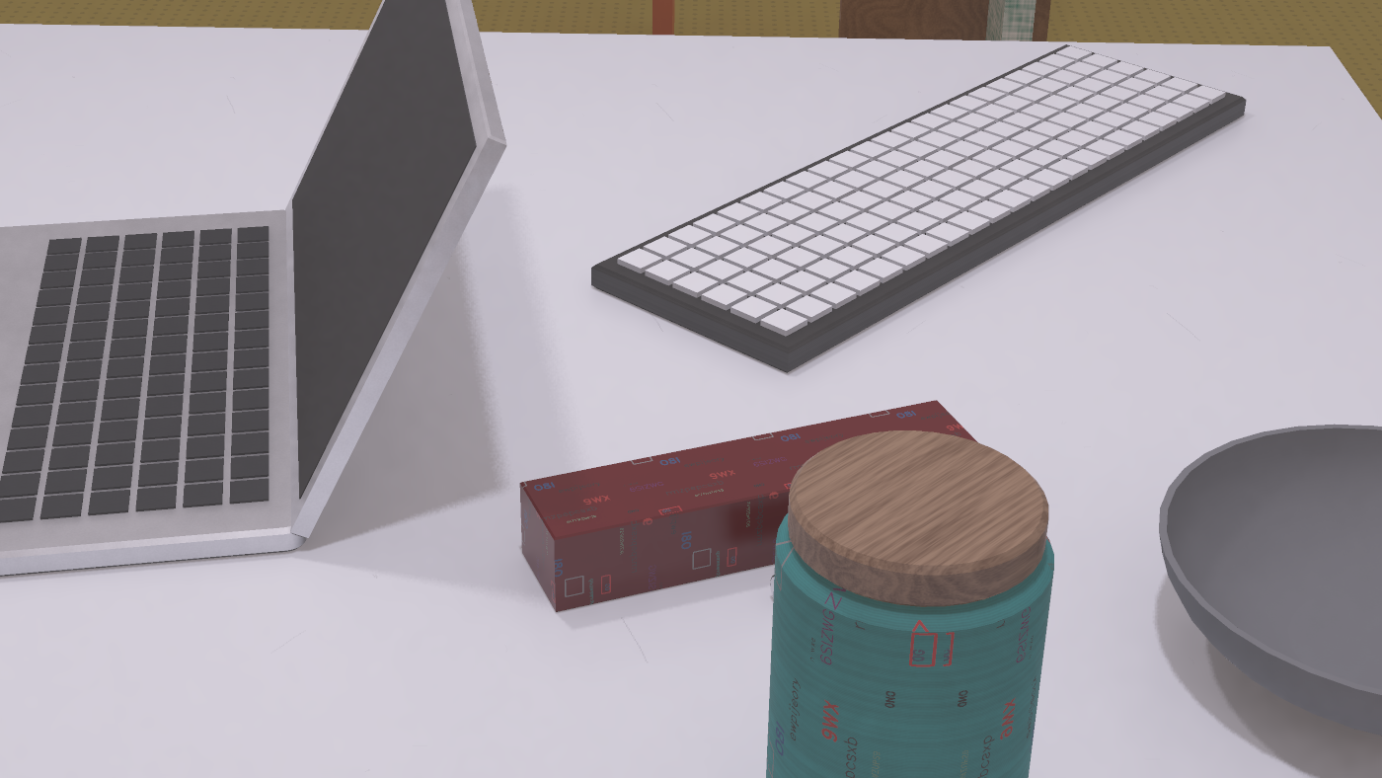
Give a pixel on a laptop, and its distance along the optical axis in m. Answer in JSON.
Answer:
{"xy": [238, 325], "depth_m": 0.992}

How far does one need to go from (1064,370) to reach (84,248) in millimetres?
498

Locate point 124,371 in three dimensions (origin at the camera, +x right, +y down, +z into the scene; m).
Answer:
(-0.260, -0.008, 0.953)

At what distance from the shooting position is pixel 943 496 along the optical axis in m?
0.64

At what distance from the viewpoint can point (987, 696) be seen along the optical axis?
2.067 ft

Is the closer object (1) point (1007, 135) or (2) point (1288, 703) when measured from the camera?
(2) point (1288, 703)

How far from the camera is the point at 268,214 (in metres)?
1.10

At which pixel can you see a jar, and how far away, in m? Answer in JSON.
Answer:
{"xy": [908, 612], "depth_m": 0.613}

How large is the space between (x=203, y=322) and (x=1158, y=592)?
0.47 meters

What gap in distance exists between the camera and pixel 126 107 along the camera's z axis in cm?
125.5

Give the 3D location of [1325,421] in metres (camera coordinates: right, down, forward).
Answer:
(0.292, 0.015, 0.955)

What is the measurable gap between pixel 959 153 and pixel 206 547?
51.7 cm

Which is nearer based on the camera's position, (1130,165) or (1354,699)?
(1354,699)

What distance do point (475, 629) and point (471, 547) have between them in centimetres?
5.6

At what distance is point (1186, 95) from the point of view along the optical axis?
4.100 ft

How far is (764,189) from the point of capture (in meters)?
1.13

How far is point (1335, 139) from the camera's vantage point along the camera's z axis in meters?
1.24

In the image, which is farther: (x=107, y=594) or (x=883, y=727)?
(x=107, y=594)

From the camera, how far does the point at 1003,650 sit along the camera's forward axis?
0.62 metres
